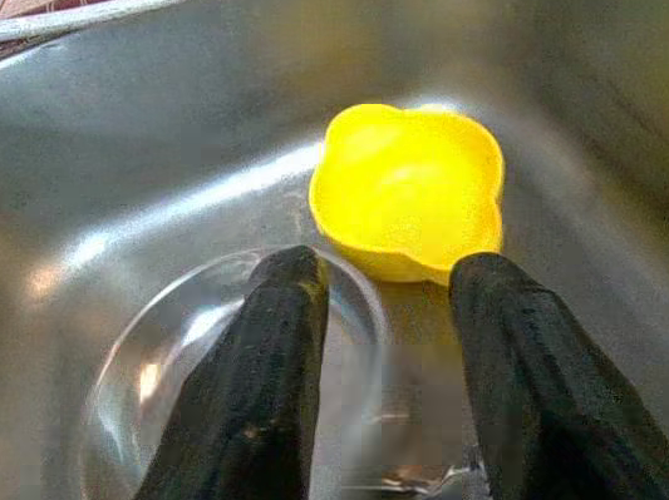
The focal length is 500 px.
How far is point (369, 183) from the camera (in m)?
0.307
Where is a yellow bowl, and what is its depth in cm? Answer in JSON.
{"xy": [411, 188], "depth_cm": 30.2}
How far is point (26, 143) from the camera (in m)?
0.292
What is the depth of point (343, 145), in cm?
30.1
